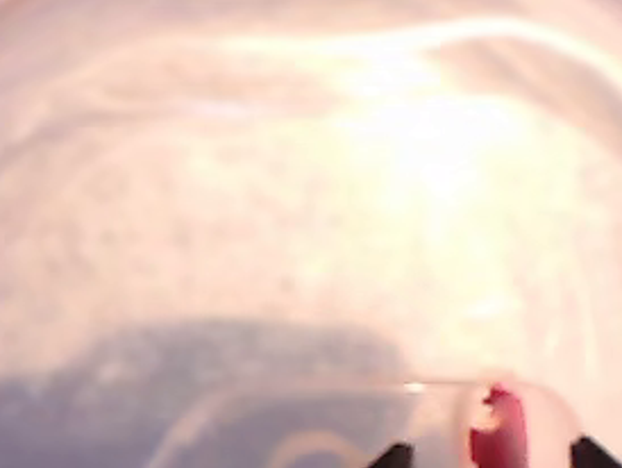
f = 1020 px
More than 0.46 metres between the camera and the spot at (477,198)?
nope
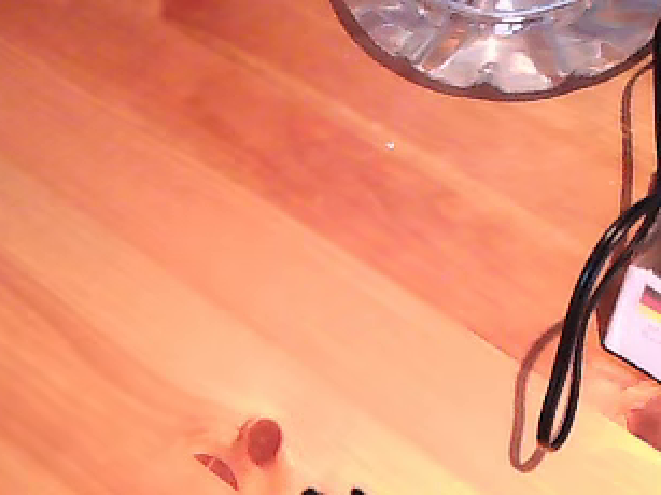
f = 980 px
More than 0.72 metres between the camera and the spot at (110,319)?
nope
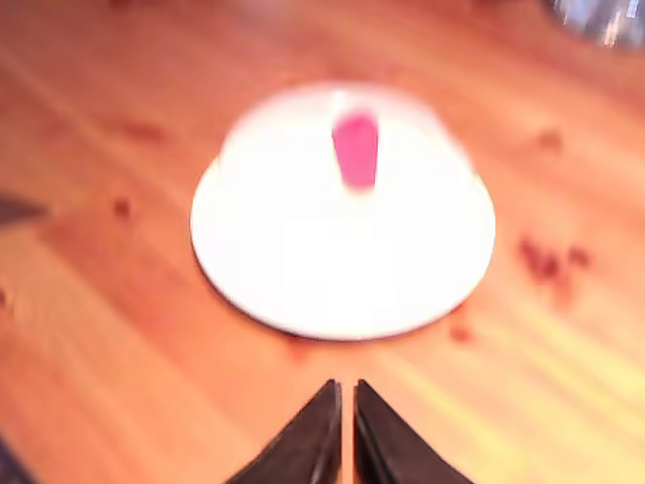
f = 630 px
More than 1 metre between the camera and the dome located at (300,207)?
nope
